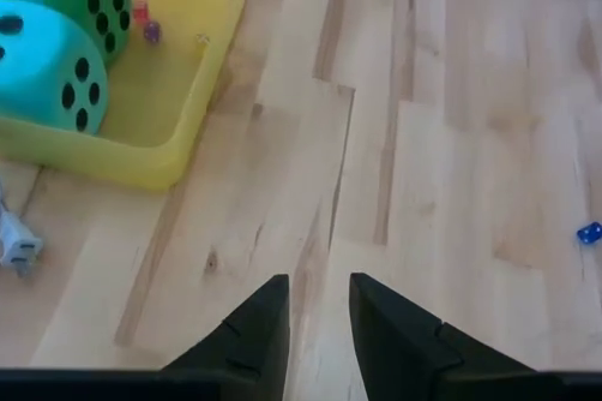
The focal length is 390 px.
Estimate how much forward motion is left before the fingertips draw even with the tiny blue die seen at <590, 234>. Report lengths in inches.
Approx. 7.7 inches.
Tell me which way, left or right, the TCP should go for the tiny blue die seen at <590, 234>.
Right.
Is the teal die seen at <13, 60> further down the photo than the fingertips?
No.
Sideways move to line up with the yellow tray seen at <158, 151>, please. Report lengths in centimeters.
9.2 centimeters left.
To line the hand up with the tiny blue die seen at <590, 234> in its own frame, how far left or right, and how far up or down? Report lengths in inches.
9.4 inches right, 2.5 inches down.
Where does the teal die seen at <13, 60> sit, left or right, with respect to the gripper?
Left.
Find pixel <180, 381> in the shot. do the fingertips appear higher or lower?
Higher.
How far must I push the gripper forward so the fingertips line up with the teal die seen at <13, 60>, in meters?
Approx. 0.154 meters.
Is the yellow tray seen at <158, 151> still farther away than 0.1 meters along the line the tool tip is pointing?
Yes.
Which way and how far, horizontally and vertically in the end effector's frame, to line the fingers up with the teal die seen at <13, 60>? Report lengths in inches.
6.9 inches left, 2.6 inches up.
